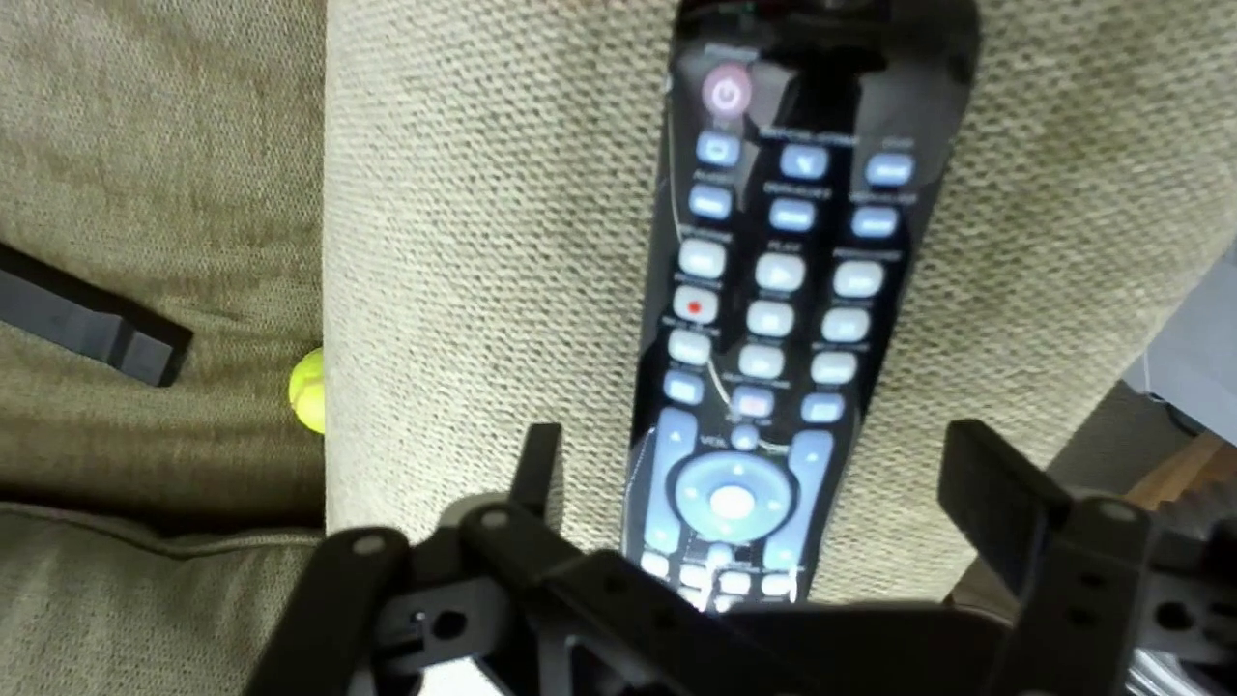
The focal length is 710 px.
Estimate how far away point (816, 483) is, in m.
0.155
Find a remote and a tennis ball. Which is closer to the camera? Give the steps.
Remote: pixel (818, 88), depth ≈ 11.3 cm
Tennis ball: pixel (306, 390), depth ≈ 48.7 cm
Comparison: 11.3 < 48.7
Answer: remote
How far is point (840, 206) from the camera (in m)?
0.121
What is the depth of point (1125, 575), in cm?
9.2
